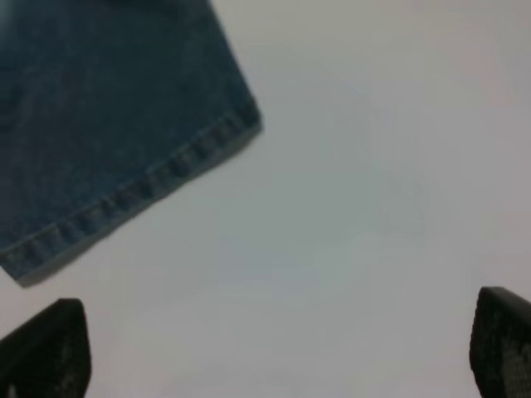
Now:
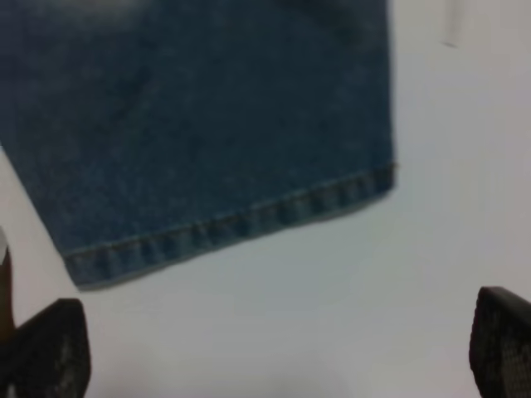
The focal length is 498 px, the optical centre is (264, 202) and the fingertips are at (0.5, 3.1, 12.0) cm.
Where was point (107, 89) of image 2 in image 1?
out of view
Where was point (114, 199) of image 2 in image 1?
[27, 196]
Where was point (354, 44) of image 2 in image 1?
[182, 18]
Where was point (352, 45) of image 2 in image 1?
[181, 19]
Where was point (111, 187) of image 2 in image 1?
[21, 186]
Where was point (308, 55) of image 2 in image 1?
[148, 36]
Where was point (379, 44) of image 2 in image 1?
[203, 12]
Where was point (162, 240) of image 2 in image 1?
[76, 220]
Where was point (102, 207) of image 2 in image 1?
[18, 207]
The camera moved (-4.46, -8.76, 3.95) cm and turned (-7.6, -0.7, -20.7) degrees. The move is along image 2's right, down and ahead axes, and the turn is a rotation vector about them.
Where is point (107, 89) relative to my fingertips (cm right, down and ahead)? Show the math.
In image 1: out of view, so can't triangulate
Depth by eye ~ 24.1 cm
Right of the camera = (x - centre x) * depth / focal length = (107 - 264) * 24.1 / 498 = -7.6 cm
Down from the camera = (y - centre y) * depth / focal length = (89 - 202) * 24.1 / 498 = -5.5 cm
Offset = (right, down, depth) - fingertips = (-7.6, -5.5, 24.1) - (0.5, 3.1, 12.0) = (-8.1, -8.6, 12.1) cm
Between the fingers? no
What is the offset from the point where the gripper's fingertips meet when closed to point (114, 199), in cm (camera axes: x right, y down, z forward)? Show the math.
In image 1: (27, 196)
Lens distortion: small
Corrected for the turn = (27, 196) rotated by (7.6, 0.7, 20.7) degrees = (59, 47)
Disparity in y = 47 - 199 = -152 px
Pixels from centre = 47 - 202 = -155 px
Depth = (focal length * move down - pixels from centre * move ahead) / disparity = (498 * (-8.76) - (-155) * 3.95) / (-152) = (-4362.48 - (-612.25)) / (-152) = -3750.23 / (-152) = 24.7 cm
Right of the camera = (x - centre x) * depth / focal length = (114 - 264) * 24.7 / 498 = -7.4 cm
Down from the camera = (y - centre y) * depth / focal length = (199 - 202) * 24.7 / 498 = -0.1 cm
Offset = (right, down, depth) - fingertips = (-7.4, -0.1, 24.7) - (0.5, 3.1, 12.0) = (-7.9, -3.2, 12.7) cm
Between the fingers? no
